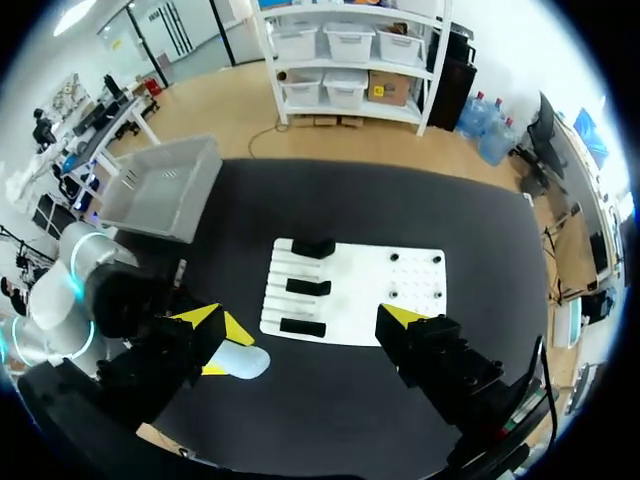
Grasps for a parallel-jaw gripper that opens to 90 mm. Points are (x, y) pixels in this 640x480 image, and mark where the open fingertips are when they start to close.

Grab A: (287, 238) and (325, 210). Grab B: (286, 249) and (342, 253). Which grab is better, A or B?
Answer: B

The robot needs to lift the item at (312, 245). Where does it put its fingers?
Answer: [[312, 266], [315, 240]]

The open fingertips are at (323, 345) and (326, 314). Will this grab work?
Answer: Yes

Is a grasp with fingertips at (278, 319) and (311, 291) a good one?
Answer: No

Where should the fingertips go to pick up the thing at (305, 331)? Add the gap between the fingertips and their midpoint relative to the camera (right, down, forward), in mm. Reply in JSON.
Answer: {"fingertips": [[302, 340], [306, 313]], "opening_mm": 42, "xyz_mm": [-4, 139, 291]}

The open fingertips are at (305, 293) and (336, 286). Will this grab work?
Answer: No

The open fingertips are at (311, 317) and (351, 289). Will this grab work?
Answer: No

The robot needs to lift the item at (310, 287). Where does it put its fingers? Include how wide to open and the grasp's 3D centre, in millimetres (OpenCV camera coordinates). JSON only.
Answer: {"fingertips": [[308, 302], [311, 276]], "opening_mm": 41, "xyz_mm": [3, 85, 311]}

